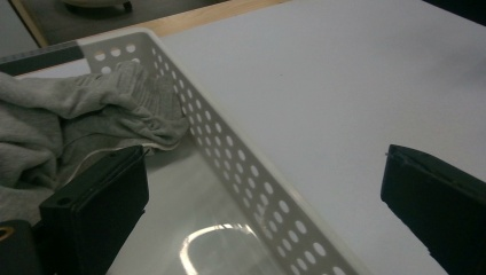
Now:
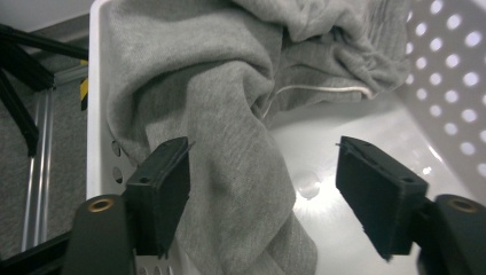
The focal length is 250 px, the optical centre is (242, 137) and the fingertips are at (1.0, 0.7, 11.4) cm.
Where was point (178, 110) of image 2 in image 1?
out of view
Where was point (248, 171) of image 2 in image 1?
out of view
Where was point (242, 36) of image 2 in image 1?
[0, 122]
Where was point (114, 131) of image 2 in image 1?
out of view
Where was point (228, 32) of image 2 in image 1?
out of view
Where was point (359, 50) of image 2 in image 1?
[138, 117]
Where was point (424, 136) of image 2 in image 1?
[213, 172]
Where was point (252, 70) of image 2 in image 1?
[11, 147]
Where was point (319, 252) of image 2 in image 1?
out of view
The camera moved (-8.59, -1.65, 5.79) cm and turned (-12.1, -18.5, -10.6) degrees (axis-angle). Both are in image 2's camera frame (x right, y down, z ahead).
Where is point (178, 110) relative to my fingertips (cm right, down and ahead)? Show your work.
Same point in image 1: out of view, so can't triangulate
Depth ≈ 12.0 cm
Right of the camera = (x - centre x) · depth / focal length = (178 - 242) · 12.0 / 250 = -3.1 cm
Down from the camera = (y - centre y) · depth / focal length = (110 - 137) · 12.0 / 250 = -1.3 cm
From the fingertips = (right, down, depth) - fingertips = (-3.1, -1.3, 12.0) - (1.0, 0.7, 11.4) = (-4.1, -2.0, 0.6) cm
If I closed now, would that point be between the fingertips? maybe
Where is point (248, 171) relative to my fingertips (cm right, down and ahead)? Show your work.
Same point in image 1: out of view, so can't triangulate
Depth ≈ 11.1 cm
Right of the camera = (x - centre x) · depth / focal length = (248 - 242) · 11.1 / 250 = 0.3 cm
Down from the camera = (y - centre y) · depth / focal length = (171 - 137) · 11.1 / 250 = 1.5 cm
From the fingertips = (right, down, depth) - fingertips = (0.3, 1.5, 11.1) - (1.0, 0.7, 11.4) = (-0.7, 0.8, -0.3) cm
If I closed now, would that point be between the fingertips? yes
